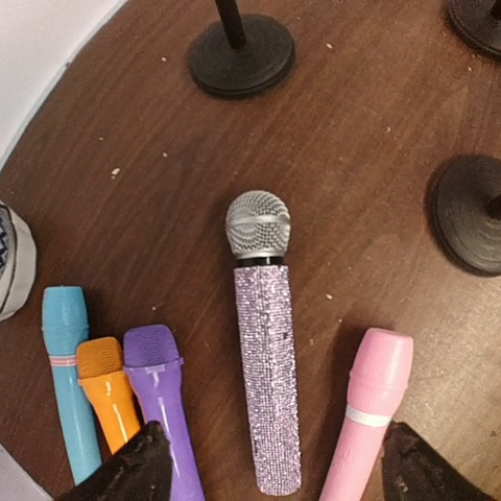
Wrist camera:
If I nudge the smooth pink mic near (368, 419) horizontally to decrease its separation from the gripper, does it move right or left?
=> Left
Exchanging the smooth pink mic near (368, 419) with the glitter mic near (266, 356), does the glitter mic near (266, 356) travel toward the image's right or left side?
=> Right
